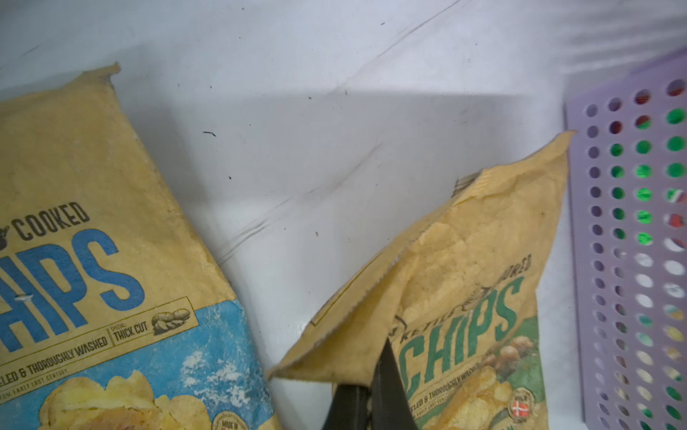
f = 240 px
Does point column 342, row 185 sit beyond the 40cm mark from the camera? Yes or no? No.
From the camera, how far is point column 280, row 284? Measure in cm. I'd say 17.9cm.
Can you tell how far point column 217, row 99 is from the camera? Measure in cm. Roughly 15.5cm.
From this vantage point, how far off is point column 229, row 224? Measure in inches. Somewhere near 6.6in.
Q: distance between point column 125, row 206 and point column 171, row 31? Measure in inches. They're about 4.0in apart.
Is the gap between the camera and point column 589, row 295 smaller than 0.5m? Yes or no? Yes.
